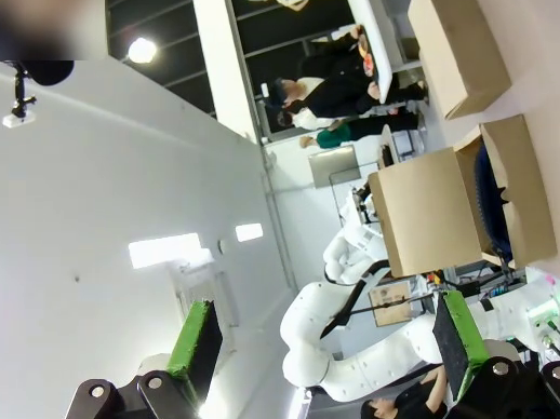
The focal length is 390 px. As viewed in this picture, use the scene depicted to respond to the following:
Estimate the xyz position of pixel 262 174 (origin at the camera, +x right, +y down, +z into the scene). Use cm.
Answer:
(-25.6, -50.0, 558.9)

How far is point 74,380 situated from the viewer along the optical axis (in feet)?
5.481

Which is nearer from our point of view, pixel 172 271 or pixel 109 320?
pixel 109 320

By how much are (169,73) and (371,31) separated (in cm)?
450.9

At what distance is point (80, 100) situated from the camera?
224.2 cm

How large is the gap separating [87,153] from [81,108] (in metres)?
0.310

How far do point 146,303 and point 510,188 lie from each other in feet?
7.742

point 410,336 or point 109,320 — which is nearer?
point 410,336

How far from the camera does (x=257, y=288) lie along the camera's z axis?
430.4 centimetres

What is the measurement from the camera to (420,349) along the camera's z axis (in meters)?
0.878

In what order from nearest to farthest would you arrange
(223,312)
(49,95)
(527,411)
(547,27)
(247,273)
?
(527,411), (547,27), (49,95), (223,312), (247,273)

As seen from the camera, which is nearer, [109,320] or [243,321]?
[109,320]

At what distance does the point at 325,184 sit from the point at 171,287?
10.895 feet

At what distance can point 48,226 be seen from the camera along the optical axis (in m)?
1.810

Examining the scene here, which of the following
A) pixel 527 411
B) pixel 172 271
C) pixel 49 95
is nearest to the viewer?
pixel 527 411

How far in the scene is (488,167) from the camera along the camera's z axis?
1.962 ft

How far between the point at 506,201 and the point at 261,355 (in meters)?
3.667

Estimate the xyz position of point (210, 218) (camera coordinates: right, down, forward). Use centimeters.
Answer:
(-65.9, 8.7, 367.8)

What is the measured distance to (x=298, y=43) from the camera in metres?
5.714

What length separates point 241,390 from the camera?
128.28 inches

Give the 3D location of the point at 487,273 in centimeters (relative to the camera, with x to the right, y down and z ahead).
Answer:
(156.4, 49.4, 267.3)

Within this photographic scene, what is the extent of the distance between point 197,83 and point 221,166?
2016 millimetres

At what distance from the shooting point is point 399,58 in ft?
5.378
